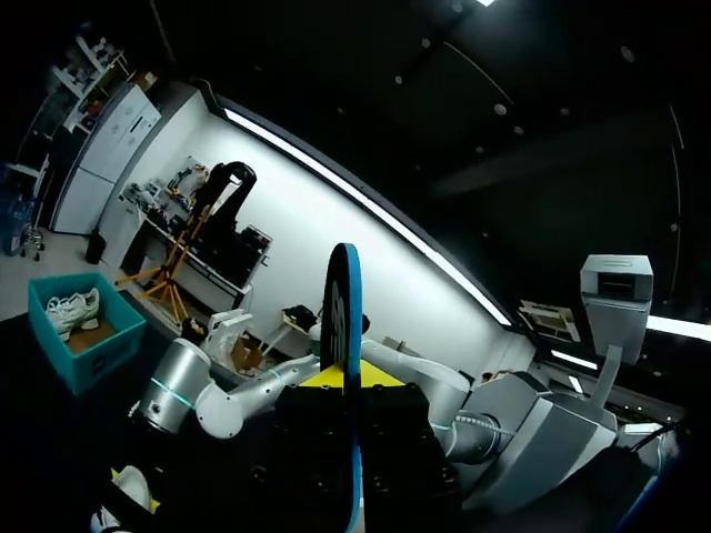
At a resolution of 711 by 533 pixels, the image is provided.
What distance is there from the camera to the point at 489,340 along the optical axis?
4.091m

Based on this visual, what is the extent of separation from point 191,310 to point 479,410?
3.353 meters

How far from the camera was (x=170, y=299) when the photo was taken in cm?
214.4

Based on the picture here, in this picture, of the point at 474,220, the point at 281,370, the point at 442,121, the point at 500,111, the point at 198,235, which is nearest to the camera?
the point at 281,370

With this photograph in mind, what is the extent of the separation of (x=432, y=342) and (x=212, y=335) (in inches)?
128.95

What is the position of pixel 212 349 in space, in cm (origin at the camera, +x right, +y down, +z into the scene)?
(-147.6, 80.8, 204.9)

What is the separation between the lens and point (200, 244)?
2.307m

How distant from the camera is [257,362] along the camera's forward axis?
2.506 metres

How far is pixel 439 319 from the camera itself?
3697mm

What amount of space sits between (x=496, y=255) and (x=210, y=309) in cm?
451.5

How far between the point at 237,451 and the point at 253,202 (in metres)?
2.964

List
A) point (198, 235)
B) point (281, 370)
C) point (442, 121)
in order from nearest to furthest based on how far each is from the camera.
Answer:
point (281, 370), point (442, 121), point (198, 235)

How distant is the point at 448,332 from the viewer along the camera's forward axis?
12.341 feet

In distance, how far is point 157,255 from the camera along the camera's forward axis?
2399mm

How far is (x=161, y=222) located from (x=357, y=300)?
3283mm

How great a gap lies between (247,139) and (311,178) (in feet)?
3.921

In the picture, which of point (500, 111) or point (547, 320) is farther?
point (547, 320)

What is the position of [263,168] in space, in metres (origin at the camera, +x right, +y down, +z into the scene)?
(-1.250, -1.451, 2.877)

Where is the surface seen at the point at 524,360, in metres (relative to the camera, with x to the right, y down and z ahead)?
(3.632, 1.869, 3.741)

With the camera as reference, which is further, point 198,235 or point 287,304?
point 287,304

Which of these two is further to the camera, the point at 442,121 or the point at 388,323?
the point at 388,323

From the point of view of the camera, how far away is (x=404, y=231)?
10.469 ft

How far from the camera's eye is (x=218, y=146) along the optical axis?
266.6 centimetres
